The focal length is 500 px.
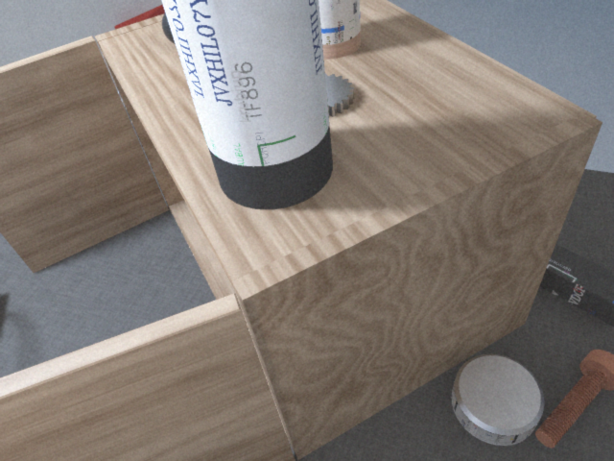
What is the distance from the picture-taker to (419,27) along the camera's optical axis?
51.3 cm

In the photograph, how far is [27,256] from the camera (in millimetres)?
697

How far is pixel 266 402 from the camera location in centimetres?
38.8

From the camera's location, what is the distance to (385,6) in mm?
555

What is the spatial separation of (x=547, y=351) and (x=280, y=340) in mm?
357

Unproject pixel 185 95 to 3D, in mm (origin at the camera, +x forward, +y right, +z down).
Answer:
(471, -114, -127)

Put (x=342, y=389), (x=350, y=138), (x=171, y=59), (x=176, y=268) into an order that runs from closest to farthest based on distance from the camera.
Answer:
(x=350, y=138)
(x=342, y=389)
(x=171, y=59)
(x=176, y=268)

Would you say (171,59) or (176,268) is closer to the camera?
(171,59)

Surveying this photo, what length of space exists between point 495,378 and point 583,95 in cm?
238.6

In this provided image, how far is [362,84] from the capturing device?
1.483 feet

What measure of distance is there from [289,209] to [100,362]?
0.15 meters

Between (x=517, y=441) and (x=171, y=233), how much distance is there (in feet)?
1.71

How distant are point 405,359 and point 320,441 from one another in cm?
12.2

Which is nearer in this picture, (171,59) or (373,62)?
(373,62)

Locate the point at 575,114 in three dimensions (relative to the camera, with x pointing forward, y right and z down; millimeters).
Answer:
(389, 208, -90)

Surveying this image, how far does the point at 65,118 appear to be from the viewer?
61.2cm

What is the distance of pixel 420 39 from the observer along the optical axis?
495 millimetres

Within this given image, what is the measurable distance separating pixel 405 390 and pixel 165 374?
29.9cm

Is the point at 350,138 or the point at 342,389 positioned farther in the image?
the point at 342,389

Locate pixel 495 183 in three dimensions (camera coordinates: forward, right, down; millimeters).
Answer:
(360, 135, -33)

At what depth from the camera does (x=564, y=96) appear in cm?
244.4

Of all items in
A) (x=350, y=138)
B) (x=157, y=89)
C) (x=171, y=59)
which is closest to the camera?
(x=350, y=138)

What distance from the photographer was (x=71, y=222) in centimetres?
70.1
